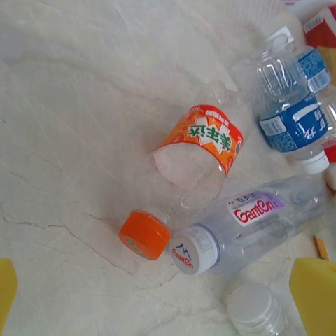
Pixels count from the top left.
To face the orange-label bottle at (200,143) head-on, the hand should translate 3.2 cm to the right and 0.7 cm up.
Ignoring sideways offset, the orange-label bottle at (200,143) is ahead of the fingertips along the approach axis by 10.3 cm.
